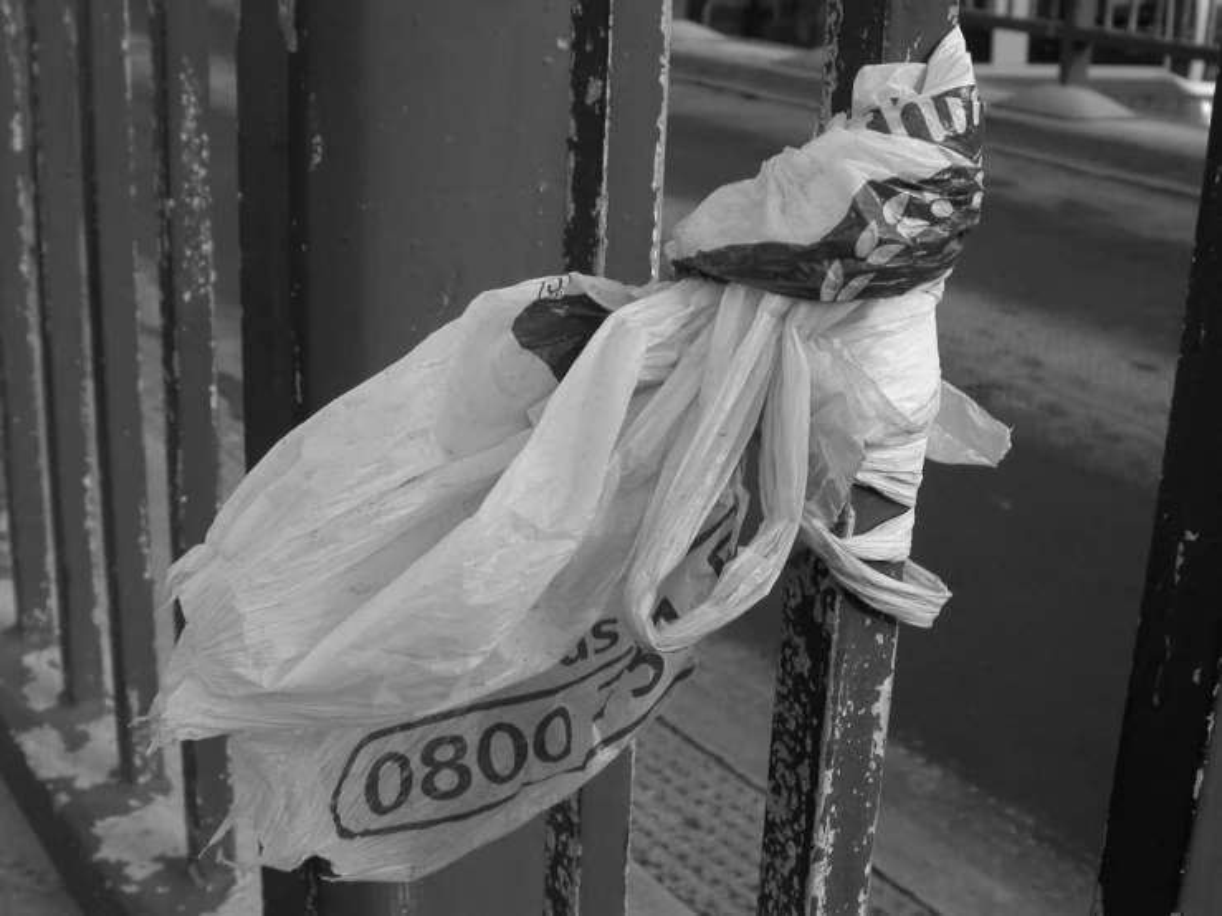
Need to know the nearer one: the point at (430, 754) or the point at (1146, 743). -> the point at (1146, 743)
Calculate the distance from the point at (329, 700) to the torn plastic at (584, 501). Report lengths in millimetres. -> about 129 millimeters
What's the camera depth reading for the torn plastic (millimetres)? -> about 894 millimeters
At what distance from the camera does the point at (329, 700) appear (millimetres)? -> about 923 millimeters
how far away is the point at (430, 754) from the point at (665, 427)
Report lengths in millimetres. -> about 186 millimeters
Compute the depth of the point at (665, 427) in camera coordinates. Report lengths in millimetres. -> about 898 millimeters
